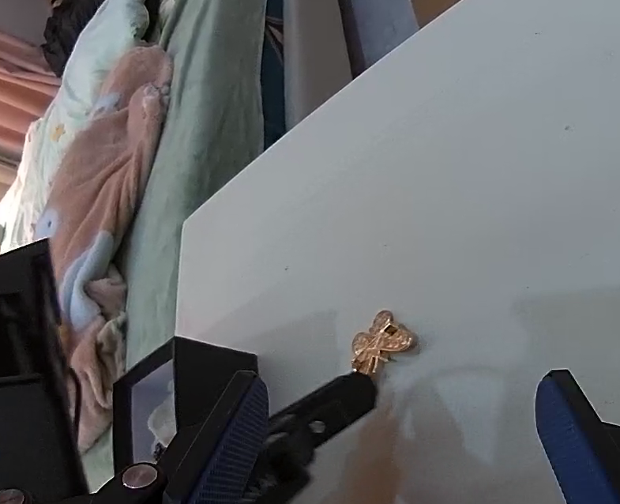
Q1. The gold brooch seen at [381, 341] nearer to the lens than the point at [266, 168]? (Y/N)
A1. Y

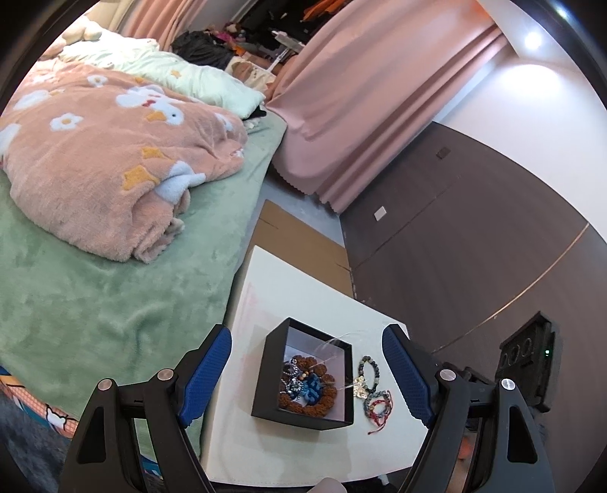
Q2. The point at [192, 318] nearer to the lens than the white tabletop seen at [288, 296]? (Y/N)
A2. Y

